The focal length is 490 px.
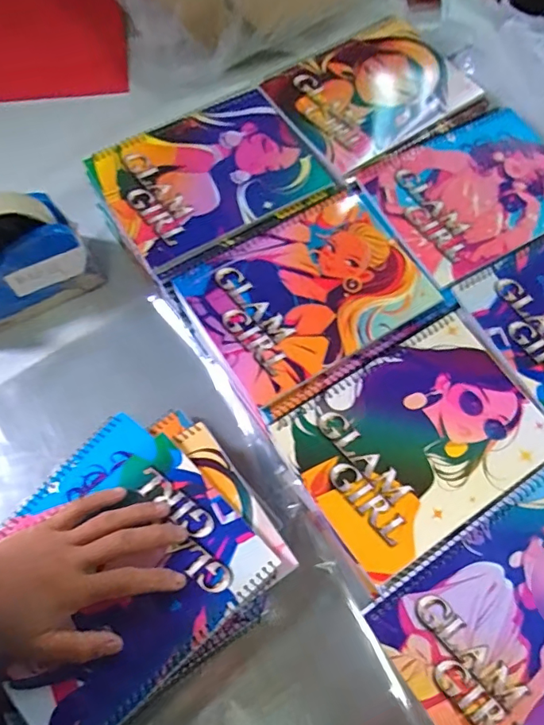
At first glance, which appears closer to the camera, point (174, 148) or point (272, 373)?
point (272, 373)

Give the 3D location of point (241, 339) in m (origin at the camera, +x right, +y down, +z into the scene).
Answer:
(-0.026, -0.018, 0.428)

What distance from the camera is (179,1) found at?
2.014ft

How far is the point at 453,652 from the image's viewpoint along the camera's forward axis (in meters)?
0.32

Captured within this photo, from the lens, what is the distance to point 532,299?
44.0 cm

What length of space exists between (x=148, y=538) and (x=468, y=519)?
0.24 metres

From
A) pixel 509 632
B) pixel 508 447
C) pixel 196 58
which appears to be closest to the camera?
pixel 509 632

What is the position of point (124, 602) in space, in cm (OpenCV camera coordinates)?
(-10.8, 17.6, 35.1)

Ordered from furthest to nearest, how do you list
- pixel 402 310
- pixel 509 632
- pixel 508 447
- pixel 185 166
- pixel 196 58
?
pixel 196 58, pixel 185 166, pixel 402 310, pixel 508 447, pixel 509 632

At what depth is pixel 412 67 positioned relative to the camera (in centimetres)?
56.8

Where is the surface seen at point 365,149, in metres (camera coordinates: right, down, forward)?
(0.097, -0.216, 0.524)

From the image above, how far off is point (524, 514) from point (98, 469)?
349mm

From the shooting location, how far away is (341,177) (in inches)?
20.01

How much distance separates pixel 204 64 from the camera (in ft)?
2.10

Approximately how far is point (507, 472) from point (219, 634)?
0.26 m

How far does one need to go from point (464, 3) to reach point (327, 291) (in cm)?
47.1

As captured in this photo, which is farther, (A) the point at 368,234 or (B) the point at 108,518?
(A) the point at 368,234

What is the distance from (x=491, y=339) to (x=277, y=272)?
7.90 inches

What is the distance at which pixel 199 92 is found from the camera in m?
0.65

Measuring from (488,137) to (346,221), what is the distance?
0.19 metres

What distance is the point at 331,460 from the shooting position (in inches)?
14.95

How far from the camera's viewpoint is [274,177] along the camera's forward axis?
1.656ft

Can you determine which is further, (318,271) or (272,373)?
(318,271)
